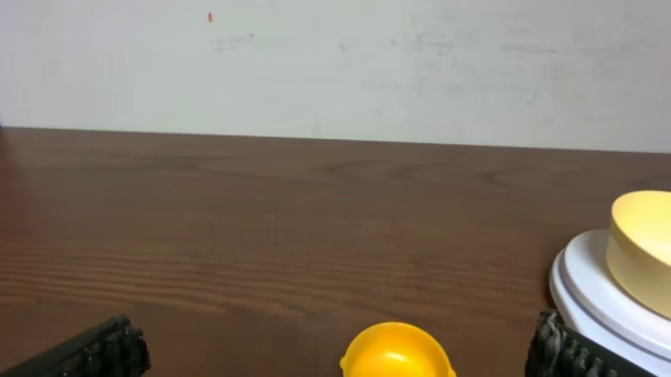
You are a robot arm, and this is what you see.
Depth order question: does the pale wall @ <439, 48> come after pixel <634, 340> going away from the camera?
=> Yes.
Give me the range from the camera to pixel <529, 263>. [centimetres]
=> 37.1 cm.
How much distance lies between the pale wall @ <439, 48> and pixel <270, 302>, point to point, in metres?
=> 0.403 m.
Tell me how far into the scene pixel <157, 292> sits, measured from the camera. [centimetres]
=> 33.1 cm.
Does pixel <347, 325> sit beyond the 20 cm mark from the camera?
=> Yes.
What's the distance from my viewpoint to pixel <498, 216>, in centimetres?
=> 43.6 cm.
